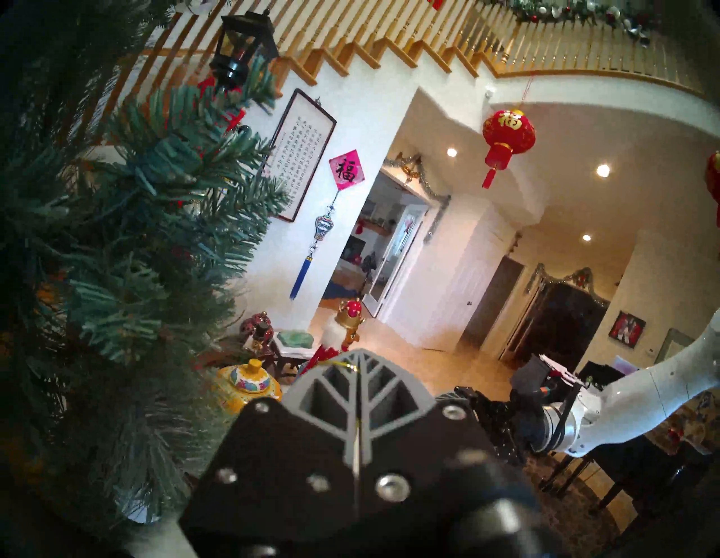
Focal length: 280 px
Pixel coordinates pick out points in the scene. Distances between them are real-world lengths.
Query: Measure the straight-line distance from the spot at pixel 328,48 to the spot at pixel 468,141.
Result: About 162 centimeters
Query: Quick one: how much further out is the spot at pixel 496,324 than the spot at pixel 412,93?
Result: About 346 centimeters
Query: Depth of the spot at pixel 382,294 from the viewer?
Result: About 440 centimeters
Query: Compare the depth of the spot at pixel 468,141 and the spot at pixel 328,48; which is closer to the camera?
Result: The spot at pixel 328,48
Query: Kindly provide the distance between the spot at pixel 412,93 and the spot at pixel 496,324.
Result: About 474 centimeters
